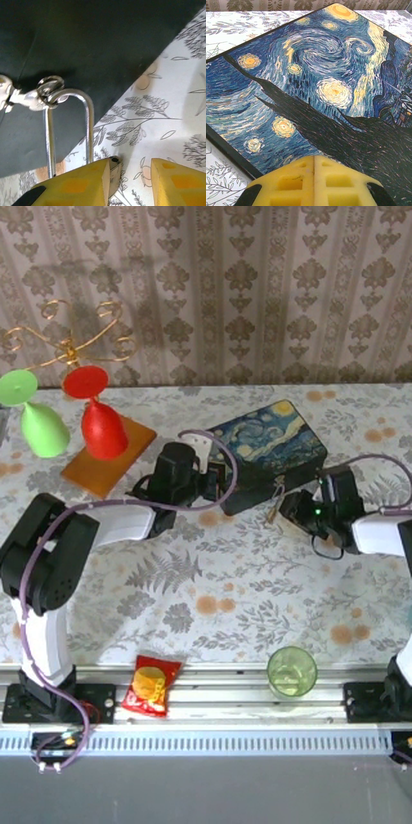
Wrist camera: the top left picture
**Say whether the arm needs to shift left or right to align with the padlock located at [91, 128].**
left

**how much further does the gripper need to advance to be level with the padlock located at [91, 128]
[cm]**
1.3 cm

